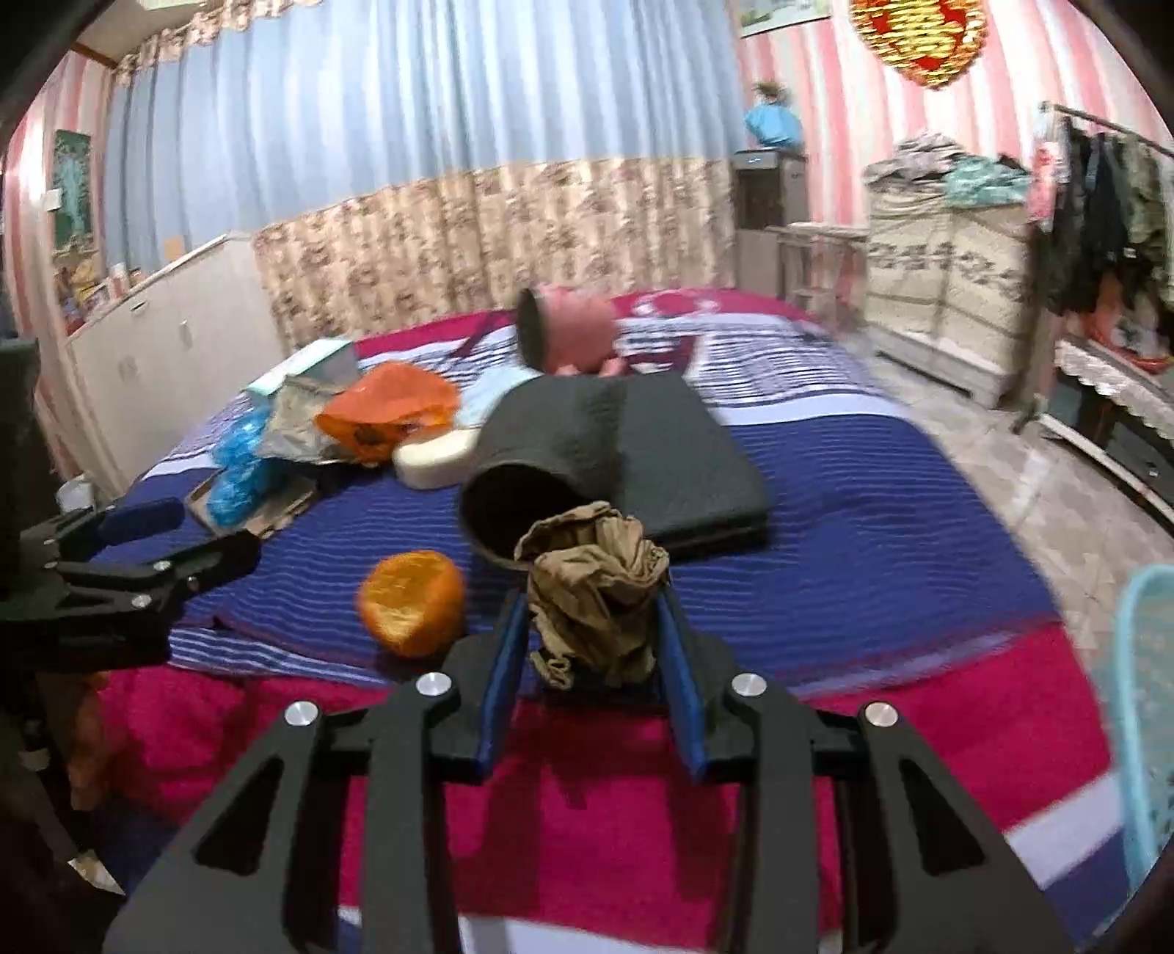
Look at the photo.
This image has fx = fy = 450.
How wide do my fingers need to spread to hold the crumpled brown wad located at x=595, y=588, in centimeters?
Probably around 3.3 cm.
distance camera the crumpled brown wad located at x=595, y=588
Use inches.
4.0 in from the camera.
